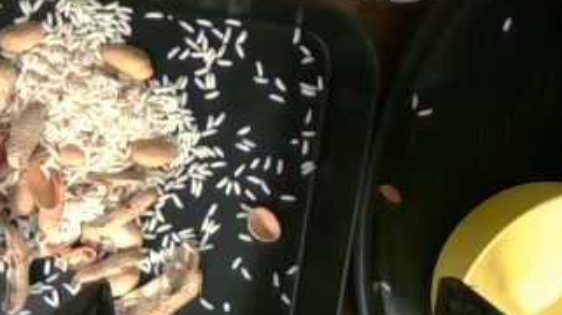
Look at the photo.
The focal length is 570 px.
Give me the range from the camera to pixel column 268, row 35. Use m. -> 0.236
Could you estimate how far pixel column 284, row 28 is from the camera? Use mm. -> 236
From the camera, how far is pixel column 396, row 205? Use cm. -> 26.0
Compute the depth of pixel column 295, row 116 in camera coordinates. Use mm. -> 245
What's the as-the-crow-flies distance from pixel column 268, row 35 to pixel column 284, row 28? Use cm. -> 0.7
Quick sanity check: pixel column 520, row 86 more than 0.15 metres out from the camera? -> yes
